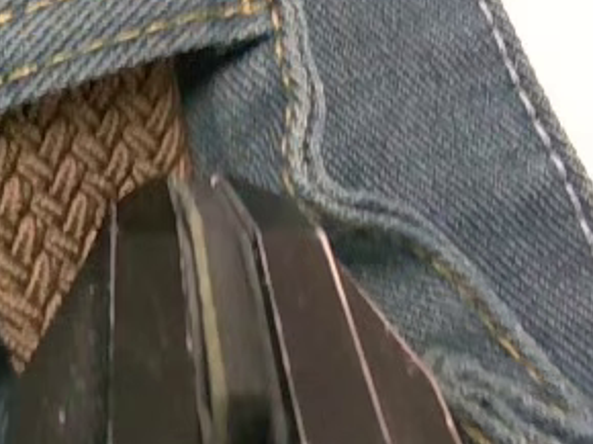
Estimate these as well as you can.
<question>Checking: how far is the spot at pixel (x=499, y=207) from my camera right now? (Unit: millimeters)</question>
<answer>102 mm</answer>
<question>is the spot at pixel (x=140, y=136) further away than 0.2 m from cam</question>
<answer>No</answer>
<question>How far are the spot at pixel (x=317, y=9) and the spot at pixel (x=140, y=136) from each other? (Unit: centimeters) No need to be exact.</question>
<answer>3 cm</answer>
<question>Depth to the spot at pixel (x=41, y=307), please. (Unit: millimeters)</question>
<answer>85 mm</answer>
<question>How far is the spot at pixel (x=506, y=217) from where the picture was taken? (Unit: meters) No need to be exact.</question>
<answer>0.10 m</answer>
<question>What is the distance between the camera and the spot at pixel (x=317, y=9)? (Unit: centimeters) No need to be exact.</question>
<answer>10 cm</answer>
